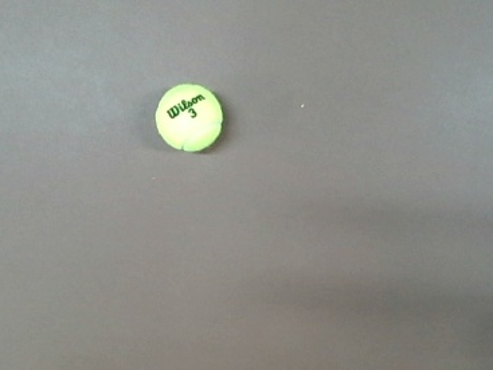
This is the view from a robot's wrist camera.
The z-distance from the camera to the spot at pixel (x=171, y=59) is 0.581 m.
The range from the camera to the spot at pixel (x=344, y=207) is 0.597 m.
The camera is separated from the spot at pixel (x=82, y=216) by 0.593 m.
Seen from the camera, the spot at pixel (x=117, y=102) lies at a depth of 0.584 m.
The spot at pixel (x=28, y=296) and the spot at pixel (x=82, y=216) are 0.120 m apart.
